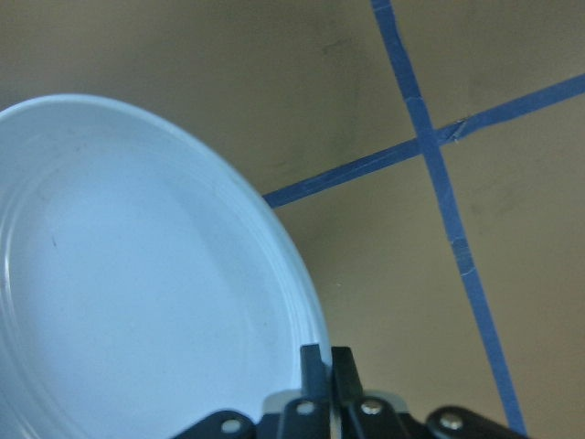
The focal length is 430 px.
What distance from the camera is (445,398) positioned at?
279mm

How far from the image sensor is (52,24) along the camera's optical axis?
24.2cm

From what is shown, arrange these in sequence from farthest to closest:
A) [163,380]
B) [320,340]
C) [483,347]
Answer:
1. [483,347]
2. [163,380]
3. [320,340]

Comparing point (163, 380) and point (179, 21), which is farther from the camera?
point (179, 21)

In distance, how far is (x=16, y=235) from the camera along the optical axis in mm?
205

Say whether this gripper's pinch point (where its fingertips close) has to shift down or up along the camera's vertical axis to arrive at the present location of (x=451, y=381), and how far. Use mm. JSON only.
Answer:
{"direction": "down", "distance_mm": 48}

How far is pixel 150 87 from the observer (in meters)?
0.25

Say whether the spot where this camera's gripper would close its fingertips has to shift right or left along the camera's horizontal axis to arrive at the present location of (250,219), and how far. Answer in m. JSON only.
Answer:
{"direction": "left", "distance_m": 0.029}

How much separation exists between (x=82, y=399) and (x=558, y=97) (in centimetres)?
29.6

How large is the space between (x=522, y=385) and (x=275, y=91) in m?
0.24

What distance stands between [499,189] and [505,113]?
0.04 m

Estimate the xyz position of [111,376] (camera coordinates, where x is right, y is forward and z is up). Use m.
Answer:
(-0.089, 0.207, -0.077)

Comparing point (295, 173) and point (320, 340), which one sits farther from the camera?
point (295, 173)

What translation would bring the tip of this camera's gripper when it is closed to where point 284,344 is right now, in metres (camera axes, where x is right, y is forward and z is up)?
(-0.016, 0.018, 0.005)

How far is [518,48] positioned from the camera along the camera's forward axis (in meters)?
0.23

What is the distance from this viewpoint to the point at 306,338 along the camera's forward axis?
171 mm

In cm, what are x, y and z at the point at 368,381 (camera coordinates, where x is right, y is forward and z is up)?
(4.9, 28.0, -10.7)

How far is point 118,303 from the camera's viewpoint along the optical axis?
20.1 cm

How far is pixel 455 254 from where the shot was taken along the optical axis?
25.6 centimetres

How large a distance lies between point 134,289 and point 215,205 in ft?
0.20

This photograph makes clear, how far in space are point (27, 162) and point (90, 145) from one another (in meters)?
0.03

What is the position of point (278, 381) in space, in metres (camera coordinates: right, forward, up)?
(-0.007, 0.184, -0.070)

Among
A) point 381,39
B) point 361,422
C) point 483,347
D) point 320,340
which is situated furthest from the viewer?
point 483,347

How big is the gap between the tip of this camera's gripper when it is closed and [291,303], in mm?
30

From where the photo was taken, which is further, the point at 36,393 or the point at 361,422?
the point at 36,393

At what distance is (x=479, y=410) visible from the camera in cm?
27.9

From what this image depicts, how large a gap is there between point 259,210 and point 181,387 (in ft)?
0.32
